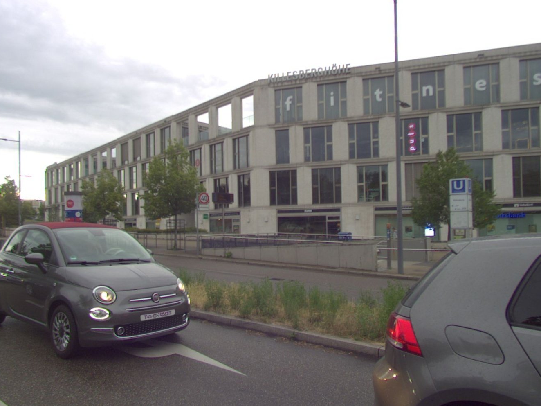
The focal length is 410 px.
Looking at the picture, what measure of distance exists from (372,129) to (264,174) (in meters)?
11.0

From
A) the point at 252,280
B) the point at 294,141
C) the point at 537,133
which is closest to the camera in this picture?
the point at 252,280

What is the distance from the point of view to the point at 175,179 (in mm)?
23468

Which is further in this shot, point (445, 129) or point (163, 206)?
point (445, 129)

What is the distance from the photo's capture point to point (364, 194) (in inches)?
1518

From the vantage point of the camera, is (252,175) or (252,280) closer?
(252,280)

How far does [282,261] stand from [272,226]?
22.4 metres

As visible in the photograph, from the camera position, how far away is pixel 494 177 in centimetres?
3590

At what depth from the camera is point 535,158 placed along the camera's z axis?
36.0 meters

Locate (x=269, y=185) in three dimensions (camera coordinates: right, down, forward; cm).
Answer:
(-14, -170, 4077)

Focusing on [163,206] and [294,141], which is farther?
[294,141]

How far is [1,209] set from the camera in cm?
4187

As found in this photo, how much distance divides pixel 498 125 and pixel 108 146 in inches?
2222

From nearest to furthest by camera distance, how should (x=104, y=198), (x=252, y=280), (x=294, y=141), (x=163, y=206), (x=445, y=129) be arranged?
(x=252, y=280) < (x=163, y=206) < (x=104, y=198) < (x=445, y=129) < (x=294, y=141)

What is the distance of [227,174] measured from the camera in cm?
4408

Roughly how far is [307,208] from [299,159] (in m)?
4.65

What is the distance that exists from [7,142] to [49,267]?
40328 mm

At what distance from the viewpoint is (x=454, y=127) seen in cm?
3703

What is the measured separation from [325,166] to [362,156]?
3442 mm

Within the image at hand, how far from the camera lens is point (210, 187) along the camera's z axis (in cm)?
4633

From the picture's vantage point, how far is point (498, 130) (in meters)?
36.0

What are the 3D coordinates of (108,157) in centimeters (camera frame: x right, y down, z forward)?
(-2730, -746, 6722)

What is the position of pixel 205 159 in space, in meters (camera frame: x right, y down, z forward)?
(-7.58, -4.94, 47.11)
